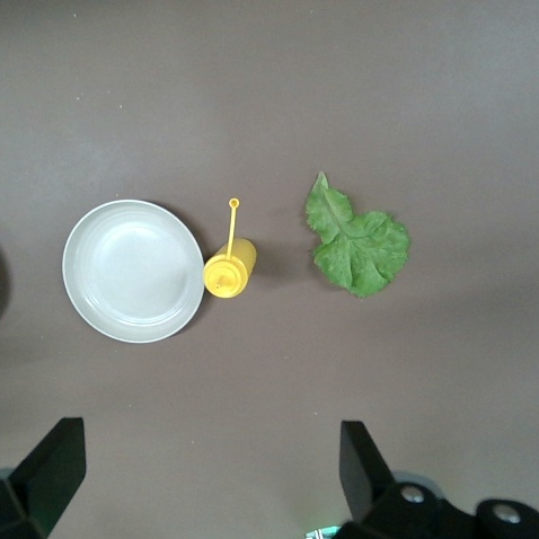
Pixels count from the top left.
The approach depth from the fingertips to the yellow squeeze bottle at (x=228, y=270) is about 11.3 in.
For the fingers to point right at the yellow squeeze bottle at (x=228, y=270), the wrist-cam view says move up.
